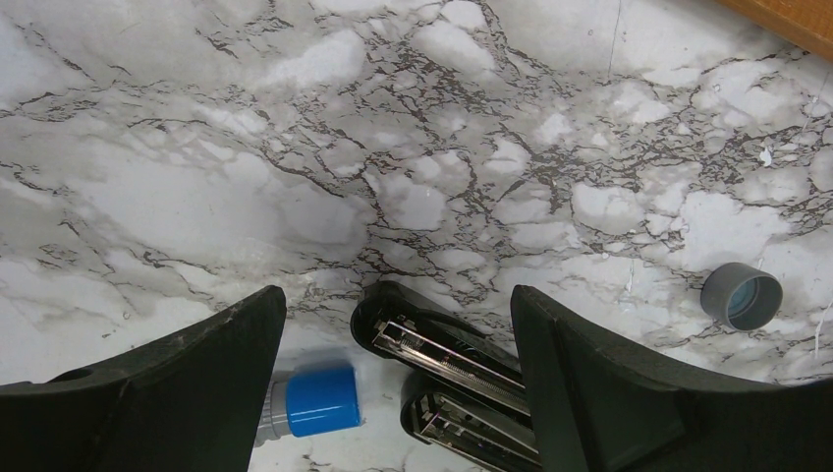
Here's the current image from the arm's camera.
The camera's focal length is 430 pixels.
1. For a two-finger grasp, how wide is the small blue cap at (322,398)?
31 millimetres.
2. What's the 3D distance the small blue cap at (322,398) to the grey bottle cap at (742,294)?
223 millimetres.
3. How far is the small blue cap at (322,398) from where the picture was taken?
189 millimetres.
